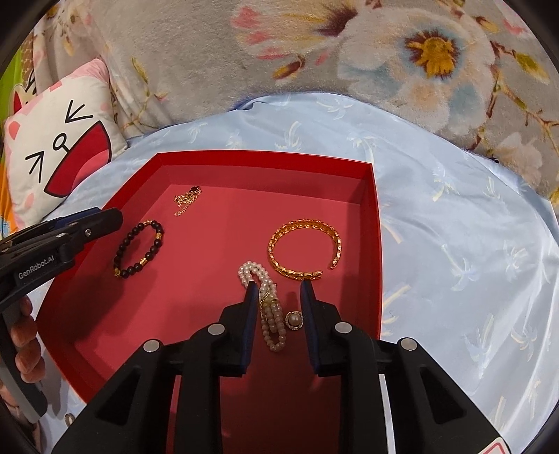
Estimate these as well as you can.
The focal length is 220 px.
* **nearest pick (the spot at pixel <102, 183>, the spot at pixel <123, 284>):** The spot at pixel <123, 284>
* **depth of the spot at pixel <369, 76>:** 8.1 inches
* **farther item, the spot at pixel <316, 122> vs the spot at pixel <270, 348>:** The spot at pixel <316, 122>
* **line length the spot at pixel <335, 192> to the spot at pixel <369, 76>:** 6.9 inches
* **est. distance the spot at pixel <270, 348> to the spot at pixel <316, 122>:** 9.5 inches
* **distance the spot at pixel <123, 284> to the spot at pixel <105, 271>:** 1.4 inches
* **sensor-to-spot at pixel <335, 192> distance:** 7.8 inches
